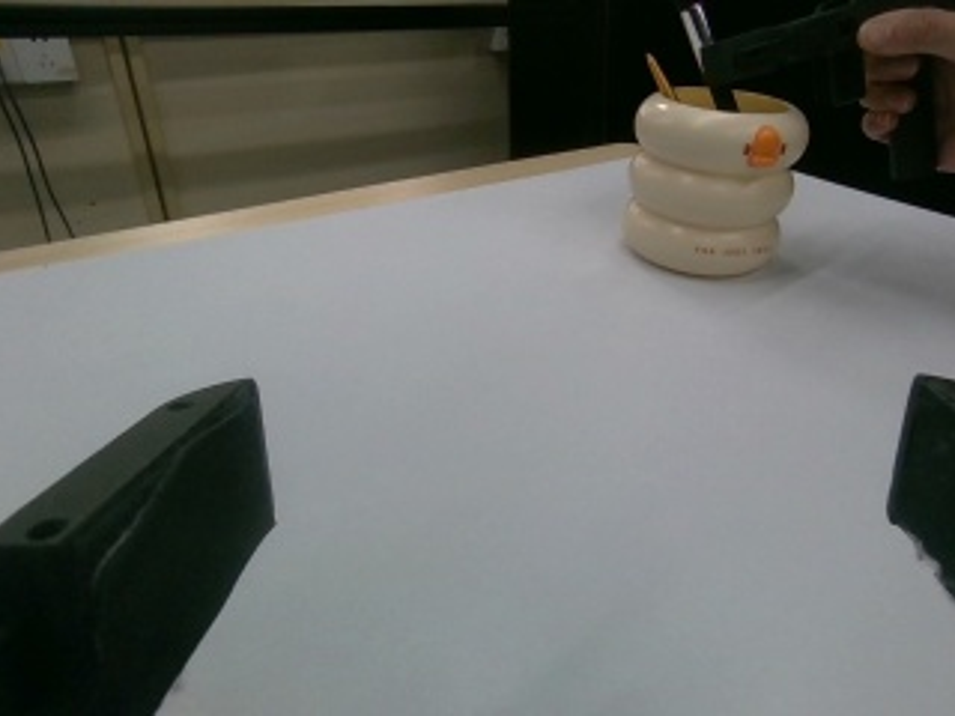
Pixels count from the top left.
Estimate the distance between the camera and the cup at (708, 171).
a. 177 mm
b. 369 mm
b
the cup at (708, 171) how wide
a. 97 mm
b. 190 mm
a
